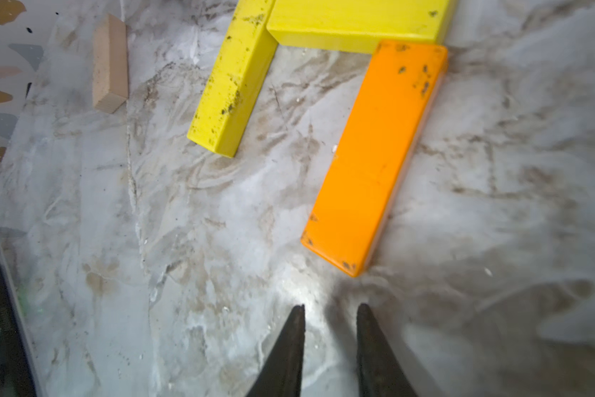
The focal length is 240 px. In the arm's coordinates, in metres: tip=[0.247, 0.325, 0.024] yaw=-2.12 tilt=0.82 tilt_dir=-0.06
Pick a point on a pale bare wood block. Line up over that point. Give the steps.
Pale bare wood block: at (110, 63)
Where the gripper would land: (341, 313)
Error right in the picture ≈ -0.212 m
Error up in the picture ≈ 0.169 m
Picture right, in the arm's axes = (cos(yaw), sin(yaw)) = (cos(-2.12), sin(-2.12)) = (-0.522, -0.853)
Picture up, in the arm's axes = (-sin(yaw), cos(yaw)) = (0.853, -0.522)
Move = error right × picture right + error up × picture up = -0.212 × (-0.522, -0.853) + 0.169 × (0.853, -0.522) = (0.255, 0.093) m
New position = tip + move = (0.247, 0.325) + (0.255, 0.093) = (0.502, 0.418) m
Distance to move = √(0.255² + 0.093²) = 0.271 m
Lined up before moving (within 0.02 m)? 0.271 ≥ 0.02, so no
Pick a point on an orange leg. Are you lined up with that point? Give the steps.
Orange leg: at (375, 157)
Where the gripper would land: (341, 313)
Error right in the picture ≈ 0.022 m
Error up in the picture ≈ 0.057 m
Picture right, in the arm's axes = (cos(yaw), sin(yaw)) = (cos(-2.12), sin(-2.12)) = (-0.522, -0.853)
Picture up, in the arm's axes = (-sin(yaw), cos(yaw)) = (0.853, -0.522)
Move = error right × picture right + error up × picture up = 0.022 × (-0.522, -0.853) + 0.057 × (0.853, -0.522) = (0.037, -0.049) m
New position = tip + move = (0.247, 0.325) + (0.037, -0.049) = (0.284, 0.276) m
Distance to move = √(0.037² + (-0.049)²) = 0.061 m
Lined up (within 0.02 m)? 0.061 ≥ 0.02, so no
